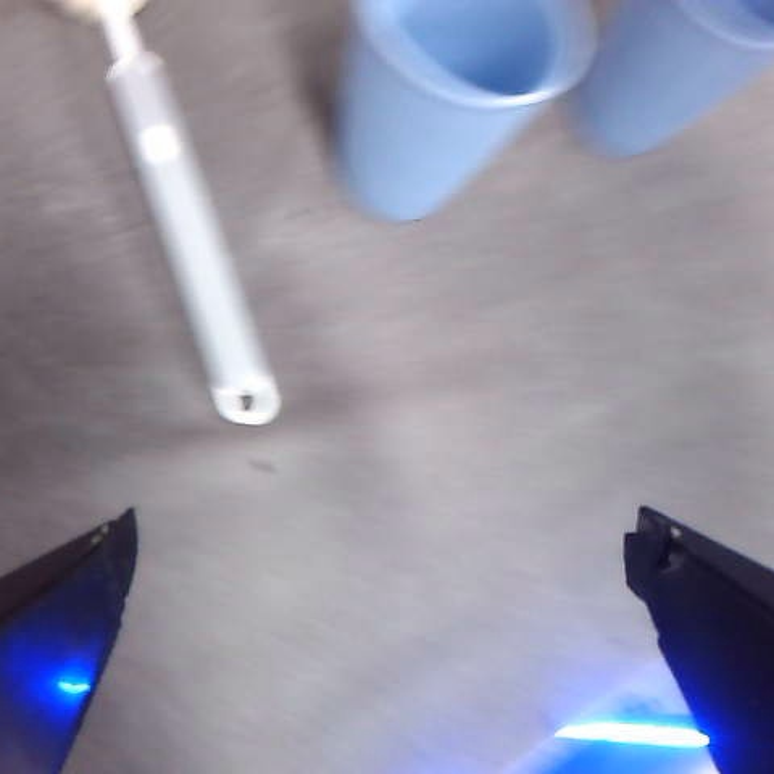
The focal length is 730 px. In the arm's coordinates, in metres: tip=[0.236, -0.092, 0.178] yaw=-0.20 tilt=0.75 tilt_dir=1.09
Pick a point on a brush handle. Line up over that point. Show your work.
Brush handle: pixel (189, 242)
Where the gripper would land: (278, 603)
Offset right in the picture ≈ -0.046 m
Offset up in the picture ≈ 0.145 m
Picture right, in the arm's axes = (cos(yaw), sin(yaw)) = (cos(-0.20), sin(-0.20)) = (0.980, -0.199)
Picture up, in the arm's axes = (-sin(yaw), cos(yaw)) = (0.199, 0.980)
Move = offset right * picture right + offset up * picture up = -0.046 * (0.980, -0.199) + 0.145 * (0.199, 0.980) = (-0.016, 0.151) m
Target = tip + move = (0.236, -0.092) + (-0.016, 0.151) = (0.220, 0.059) m
Distance to move = sqrt((-0.016)^2 + 0.151^2) = 0.152 m
Lined up to begin with (within 0.02 m)? 0.152 >= 0.02, so no
